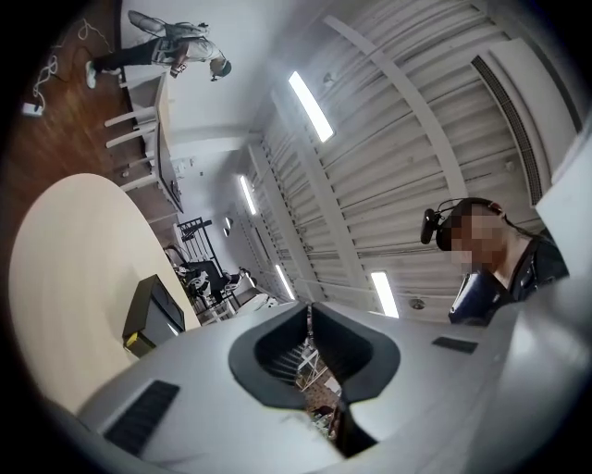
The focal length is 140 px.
Of the two, the ceiling lights seen at (309, 106) and the point at (265, 231), the one nearest the camera is the ceiling lights seen at (309, 106).
Between the point at (373, 154) and the point at (363, 259), the one closer to the camera is the point at (373, 154).
The point at (261, 224) appears at a camera distance of 4.65 m.
Of the point at (366, 108) and the point at (367, 230), the one farther from the camera is the point at (367, 230).
From the viewpoint of this photo, the point at (238, 168) is 4.25 m away.
